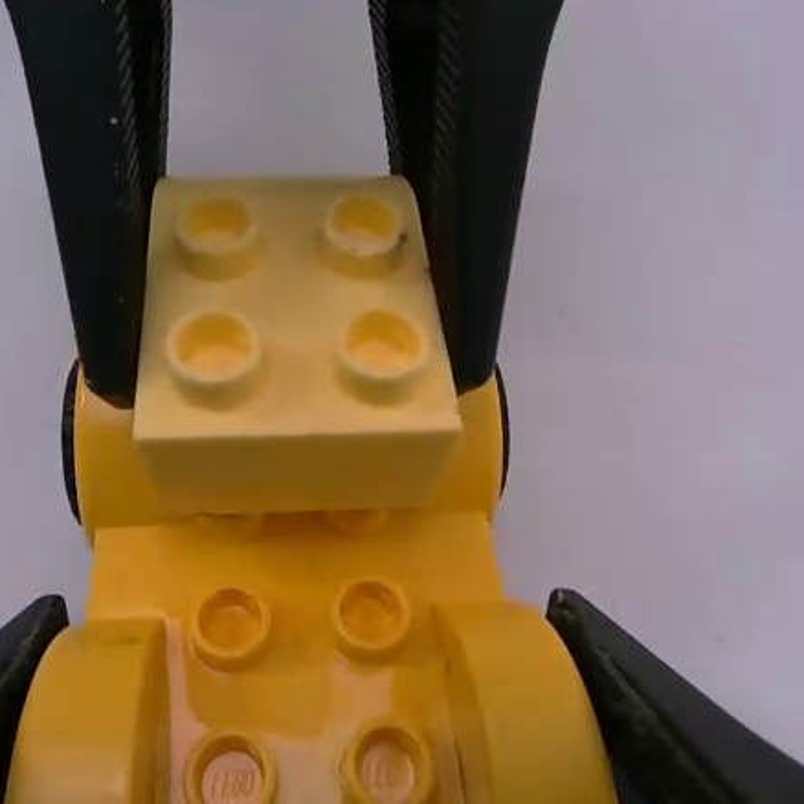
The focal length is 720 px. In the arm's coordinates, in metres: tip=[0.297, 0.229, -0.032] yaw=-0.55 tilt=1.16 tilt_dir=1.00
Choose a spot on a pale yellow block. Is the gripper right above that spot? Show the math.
Pale yellow block: at (296, 459)
Spot straight below the gripper: (312, 635)
Offset right in the picture ≈ -0.004 m
Offset up in the picture ≈ 0.006 m
Picture right, in the arm's axes = (cos(yaw), sin(yaw)) = (cos(-0.55), sin(-0.55)) = (0.853, -0.523)
Picture up, in the arm's axes = (-sin(yaw), cos(yaw)) = (0.523, 0.853)
Move = offset right × picture right + offset up × picture up = -0.004 × (0.853, -0.523) + 0.006 × (0.523, 0.853) = (0.000, 0.007) m
Goal = tip + move = (0.297, 0.229) + (0.000, 0.007) = (0.297, 0.236) m
Distance to move = √(0.000² + 0.007²) = 0.007 m
Lined up (within 0.02 m)? 0.007 < 0.02, so yes
